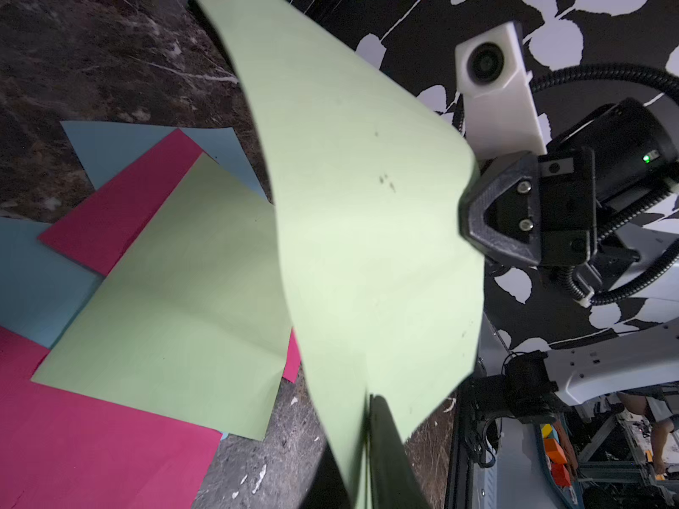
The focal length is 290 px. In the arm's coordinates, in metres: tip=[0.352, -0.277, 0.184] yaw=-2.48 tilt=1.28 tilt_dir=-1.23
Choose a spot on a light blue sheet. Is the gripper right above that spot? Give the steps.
Light blue sheet: pixel (22, 287)
Spot straight below the gripper: (173, 449)
Offset right in the picture ≈ -0.109 m
Offset up in the picture ≈ 0.066 m
Picture right, in the arm's axes = (cos(yaw), sin(yaw)) = (cos(-2.48), sin(-2.48)) = (-0.789, -0.614)
Picture up, in the arm's axes = (-sin(yaw), cos(yaw)) = (0.614, -0.789)
Move = offset right × picture right + offset up × picture up = -0.109 × (-0.789, -0.614) + 0.066 × (0.614, -0.789) = (0.127, 0.015) m
Goal = tip + move = (0.352, -0.277) + (0.127, 0.015) = (0.479, -0.262) m
Length of the move = √(0.127² + 0.015²) = 0.128 m
Lined up (within 0.02 m)? 0.128 ≥ 0.02, so no
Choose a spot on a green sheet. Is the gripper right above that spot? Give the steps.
Green sheet: pixel (172, 345)
Spot straight below the gripper: (173, 449)
Offset right in the picture ≈ -0.024 m
Offset up in the picture ≈ 0.057 m
Picture right, in the arm's axes = (cos(yaw), sin(yaw)) = (cos(-2.48), sin(-2.48)) = (-0.789, -0.614)
Picture up, in the arm's axes = (-sin(yaw), cos(yaw)) = (0.614, -0.789)
Move = offset right × picture right + offset up × picture up = -0.024 × (-0.789, -0.614) + 0.057 × (0.614, -0.789) = (0.054, -0.030) m
Goal = tip + move = (0.352, -0.277) + (0.054, -0.030) = (0.406, -0.307) m
Length of the move = √(0.054² + (-0.030)²) = 0.062 m
Lined up (within 0.02 m)? 0.062 ≥ 0.02, so no
